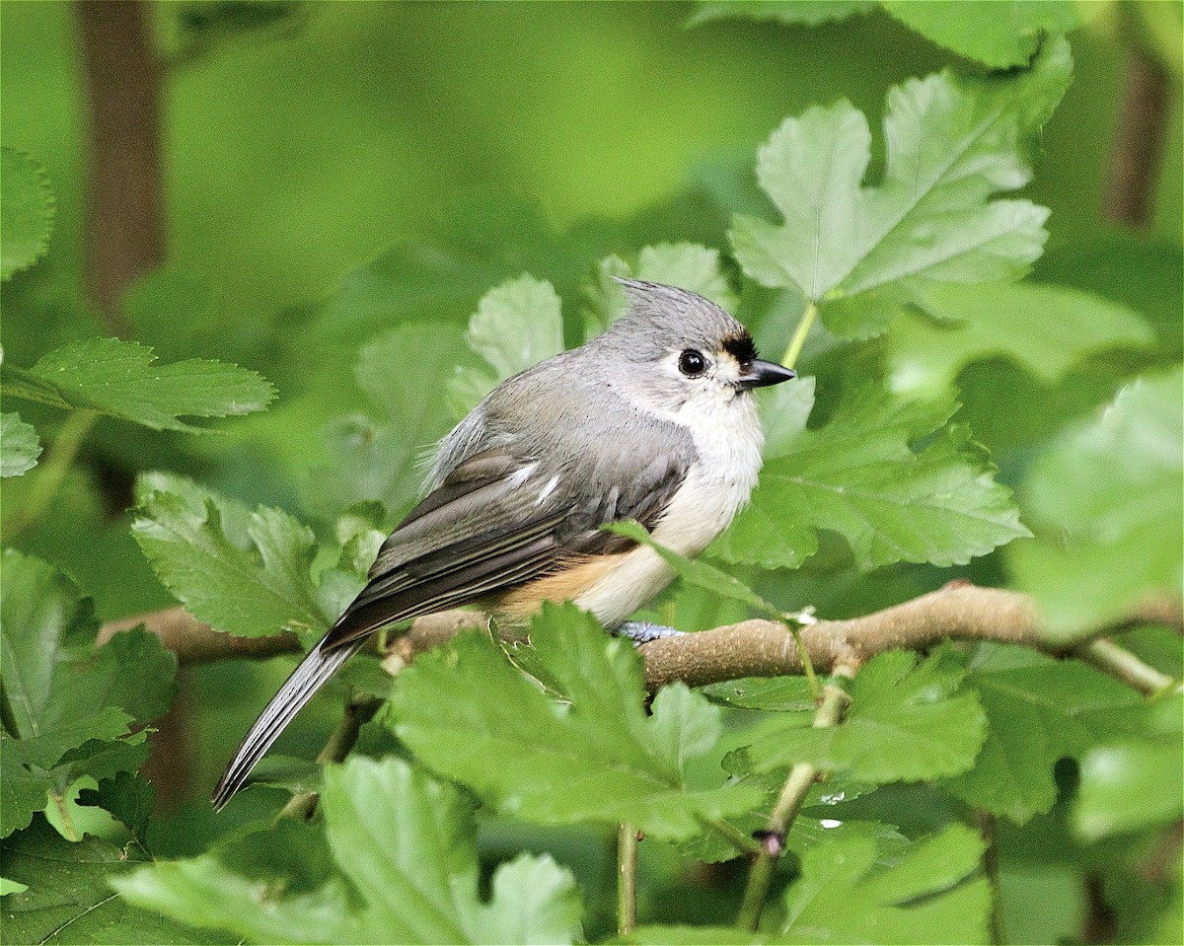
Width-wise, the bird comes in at 5.7 centimetres.
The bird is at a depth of 37.8 centimetres.
